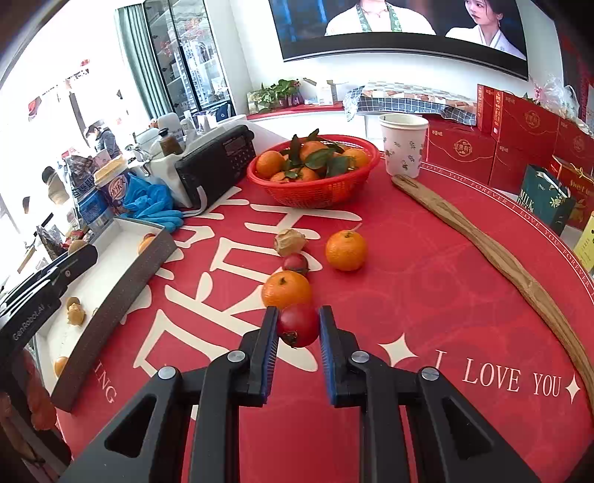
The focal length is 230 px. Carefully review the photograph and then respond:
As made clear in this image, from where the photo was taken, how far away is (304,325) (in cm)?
10.4

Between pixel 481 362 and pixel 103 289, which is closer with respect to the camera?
pixel 481 362

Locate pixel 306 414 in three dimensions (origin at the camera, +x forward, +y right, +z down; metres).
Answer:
(0.122, 0.005, 0.103)

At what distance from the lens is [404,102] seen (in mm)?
1051

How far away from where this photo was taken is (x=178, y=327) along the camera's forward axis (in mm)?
188

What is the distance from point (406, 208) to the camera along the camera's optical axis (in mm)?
247

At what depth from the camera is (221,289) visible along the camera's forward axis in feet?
0.695

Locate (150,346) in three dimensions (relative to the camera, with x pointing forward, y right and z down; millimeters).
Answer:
(175, -145, 90)

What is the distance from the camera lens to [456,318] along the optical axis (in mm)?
143

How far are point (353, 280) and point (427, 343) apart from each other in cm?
8.2

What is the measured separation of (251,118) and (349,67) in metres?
0.924

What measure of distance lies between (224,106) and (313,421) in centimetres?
214.2

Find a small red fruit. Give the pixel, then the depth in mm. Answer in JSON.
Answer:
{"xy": [298, 324], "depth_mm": 104}

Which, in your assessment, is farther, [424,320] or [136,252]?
[136,252]

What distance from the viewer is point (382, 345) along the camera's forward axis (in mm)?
146

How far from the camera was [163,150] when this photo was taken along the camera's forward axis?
0.277 meters

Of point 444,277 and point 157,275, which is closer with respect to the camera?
point 444,277

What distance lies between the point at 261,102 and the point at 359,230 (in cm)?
194.6
